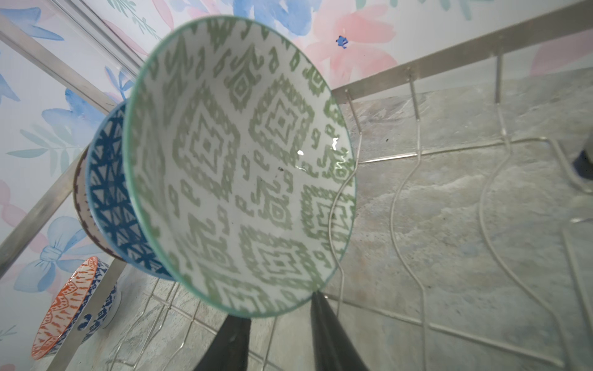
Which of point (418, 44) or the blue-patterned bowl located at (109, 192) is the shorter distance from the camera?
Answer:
The blue-patterned bowl located at (109, 192)
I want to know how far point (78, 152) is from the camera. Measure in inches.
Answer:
Approx. 16.8 inches
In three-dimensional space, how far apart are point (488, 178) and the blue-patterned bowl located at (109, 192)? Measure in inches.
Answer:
Approx. 8.7 inches
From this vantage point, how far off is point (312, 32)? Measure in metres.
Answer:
Approx. 0.226 metres
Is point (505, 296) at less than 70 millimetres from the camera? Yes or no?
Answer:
No
